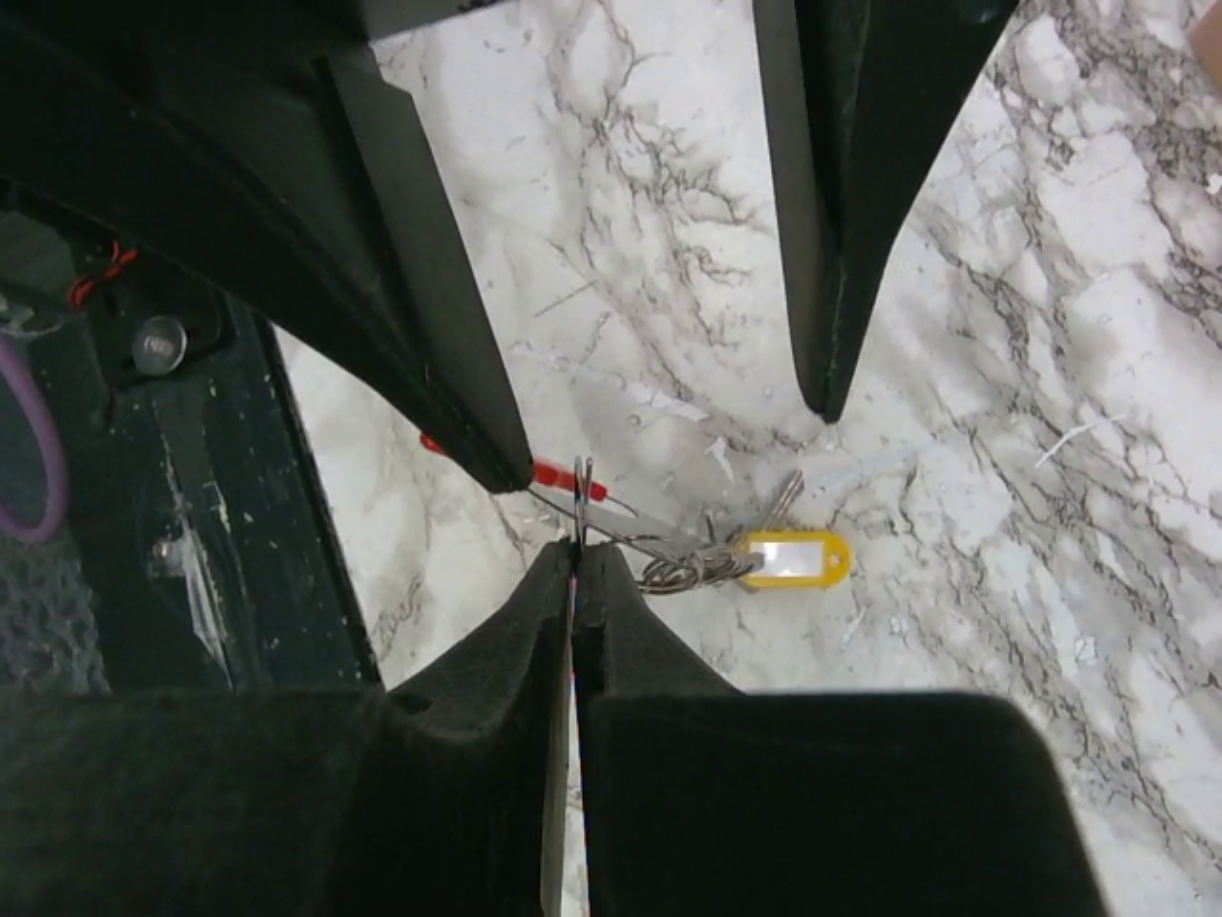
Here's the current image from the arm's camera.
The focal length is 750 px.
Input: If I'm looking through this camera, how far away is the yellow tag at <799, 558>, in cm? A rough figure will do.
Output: 29
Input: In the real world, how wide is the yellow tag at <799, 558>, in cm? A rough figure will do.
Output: 2
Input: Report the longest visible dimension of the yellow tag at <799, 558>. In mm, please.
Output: 34
